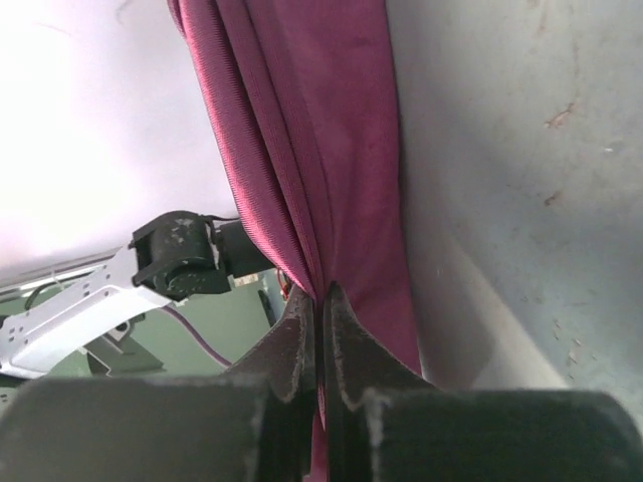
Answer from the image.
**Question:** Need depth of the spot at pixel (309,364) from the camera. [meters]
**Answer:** Roughly 0.082 meters.

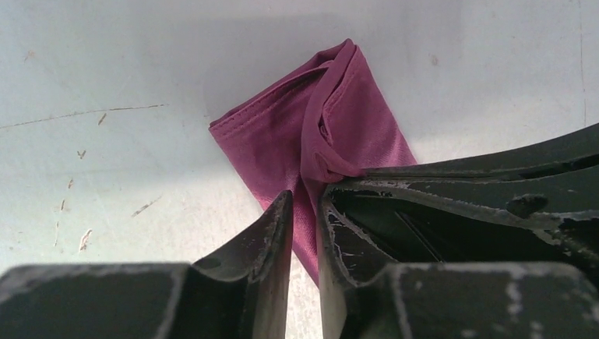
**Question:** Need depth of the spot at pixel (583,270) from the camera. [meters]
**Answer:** Roughly 0.076 meters.

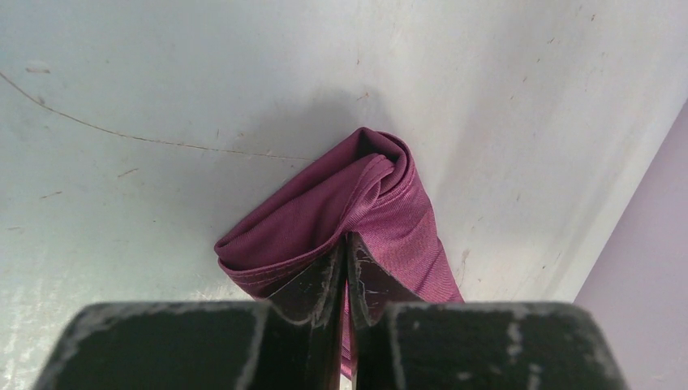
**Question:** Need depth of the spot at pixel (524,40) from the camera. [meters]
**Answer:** Roughly 0.195 meters.

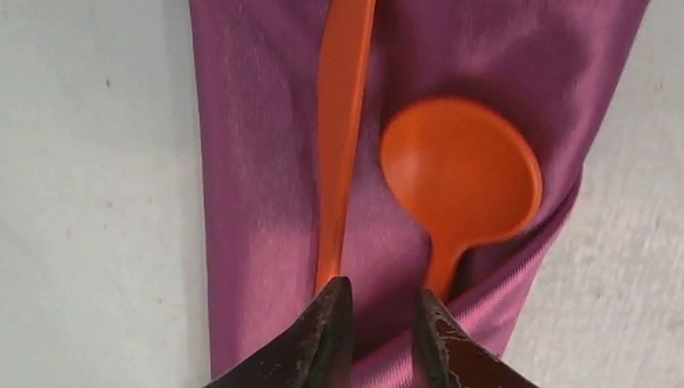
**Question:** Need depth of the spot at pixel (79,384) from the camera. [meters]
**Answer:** Roughly 0.217 meters.

